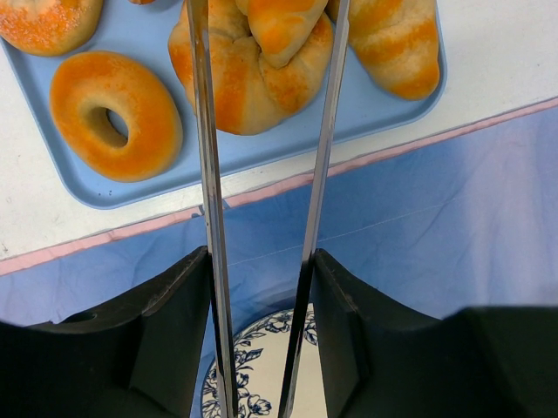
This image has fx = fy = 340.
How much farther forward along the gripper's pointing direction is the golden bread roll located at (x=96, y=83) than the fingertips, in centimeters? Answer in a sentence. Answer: The along-axis distance from the fingertips to the golden bread roll located at (x=96, y=83) works out to 12.9 centimeters.
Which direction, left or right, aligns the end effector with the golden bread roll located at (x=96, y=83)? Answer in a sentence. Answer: With respect to the fingers, the golden bread roll located at (x=96, y=83) is located on the left.
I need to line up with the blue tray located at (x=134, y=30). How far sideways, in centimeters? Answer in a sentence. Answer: Lining my fingers up with the blue tray located at (x=134, y=30) takes a sideways move of 10.0 centimeters to the left.
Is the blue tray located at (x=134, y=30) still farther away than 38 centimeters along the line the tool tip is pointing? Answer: No.
